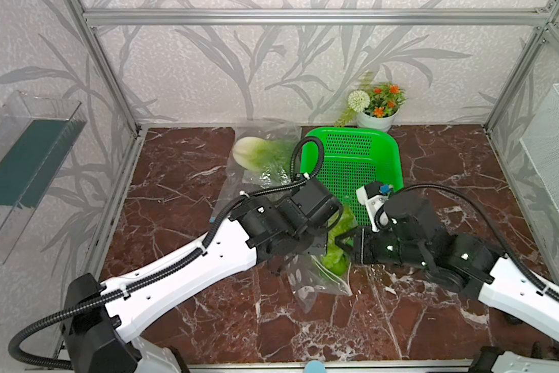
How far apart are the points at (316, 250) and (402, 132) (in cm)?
68.7
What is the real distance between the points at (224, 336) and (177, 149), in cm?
58.8
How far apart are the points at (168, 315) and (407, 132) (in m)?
0.866
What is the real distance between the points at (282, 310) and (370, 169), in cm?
47.9
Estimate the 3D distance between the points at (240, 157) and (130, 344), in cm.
66.0
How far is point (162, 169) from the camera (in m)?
1.127
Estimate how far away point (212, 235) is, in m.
0.484
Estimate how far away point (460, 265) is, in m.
0.517
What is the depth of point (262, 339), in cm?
82.0
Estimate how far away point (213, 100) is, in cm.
120.2
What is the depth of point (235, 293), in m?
0.887
